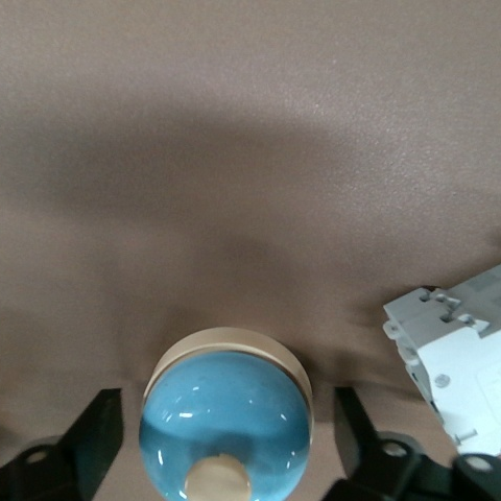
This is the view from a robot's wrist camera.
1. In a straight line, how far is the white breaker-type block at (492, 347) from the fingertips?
My estimate: 9.9 cm.
